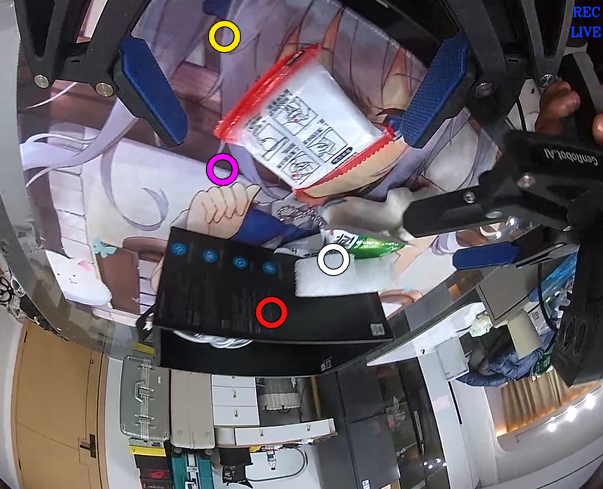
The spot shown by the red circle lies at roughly 162 mm from the camera.
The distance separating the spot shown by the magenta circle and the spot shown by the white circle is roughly 81 mm.
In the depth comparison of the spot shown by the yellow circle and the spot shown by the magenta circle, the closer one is the spot shown by the yellow circle.
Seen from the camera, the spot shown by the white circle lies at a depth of 146 mm.
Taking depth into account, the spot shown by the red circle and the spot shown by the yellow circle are 155 mm apart.
